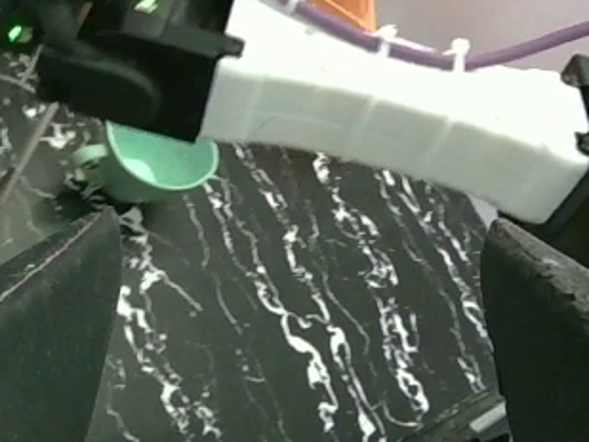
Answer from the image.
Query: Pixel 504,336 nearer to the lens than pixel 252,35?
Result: Yes.
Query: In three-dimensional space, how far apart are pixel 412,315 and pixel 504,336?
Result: 626 millimeters.
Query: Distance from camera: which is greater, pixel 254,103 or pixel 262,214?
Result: Pixel 262,214.
